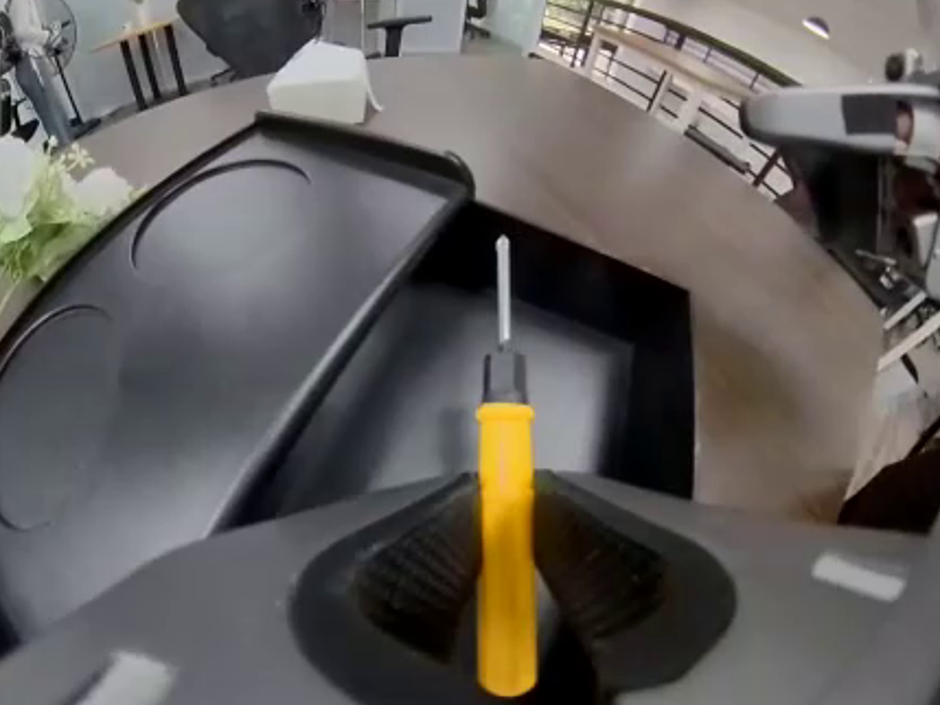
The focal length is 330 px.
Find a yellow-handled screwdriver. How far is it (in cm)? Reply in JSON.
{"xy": [502, 513], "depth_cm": 10.1}
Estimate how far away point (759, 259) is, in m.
0.298
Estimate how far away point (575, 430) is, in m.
0.153
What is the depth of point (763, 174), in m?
1.956
